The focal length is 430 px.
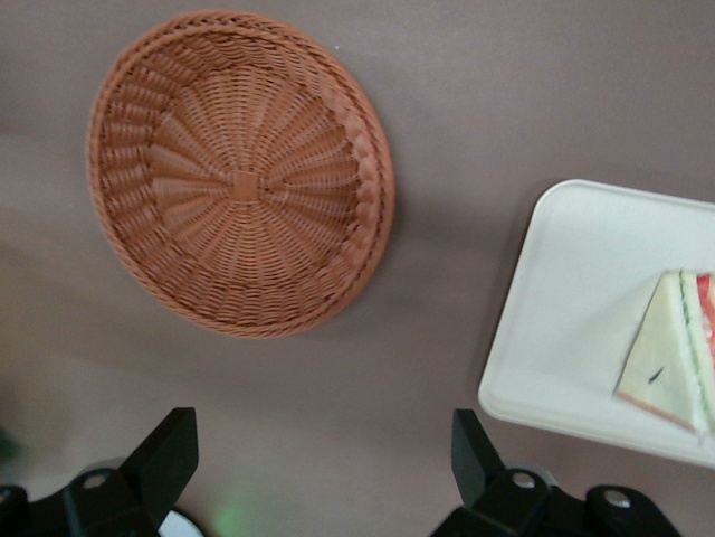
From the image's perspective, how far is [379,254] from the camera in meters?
0.390

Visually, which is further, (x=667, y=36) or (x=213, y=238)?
(x=213, y=238)

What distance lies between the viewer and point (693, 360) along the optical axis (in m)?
0.411

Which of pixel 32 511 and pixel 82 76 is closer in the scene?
pixel 32 511

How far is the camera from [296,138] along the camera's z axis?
1.345 ft

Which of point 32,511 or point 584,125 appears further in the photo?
point 584,125

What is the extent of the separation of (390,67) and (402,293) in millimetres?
219

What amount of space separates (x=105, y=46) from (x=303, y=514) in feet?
1.965

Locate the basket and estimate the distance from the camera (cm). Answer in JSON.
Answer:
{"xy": [240, 173], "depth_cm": 43.2}

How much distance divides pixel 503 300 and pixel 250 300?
10.40 inches

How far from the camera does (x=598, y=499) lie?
95 millimetres

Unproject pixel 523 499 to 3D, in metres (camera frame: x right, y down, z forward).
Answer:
(0.036, 0.050, 0.096)

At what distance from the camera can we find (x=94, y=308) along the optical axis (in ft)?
1.728

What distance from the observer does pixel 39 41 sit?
0.429 meters

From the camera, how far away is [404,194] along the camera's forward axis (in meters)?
0.424

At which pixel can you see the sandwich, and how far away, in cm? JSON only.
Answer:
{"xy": [668, 361], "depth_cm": 43.2}

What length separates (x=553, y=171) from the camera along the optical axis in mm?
397

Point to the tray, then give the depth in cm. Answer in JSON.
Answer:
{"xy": [570, 336], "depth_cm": 44.5}

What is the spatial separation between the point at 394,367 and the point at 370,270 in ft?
0.480

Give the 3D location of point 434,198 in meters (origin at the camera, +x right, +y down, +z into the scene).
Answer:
(0.071, -0.074, 0.421)
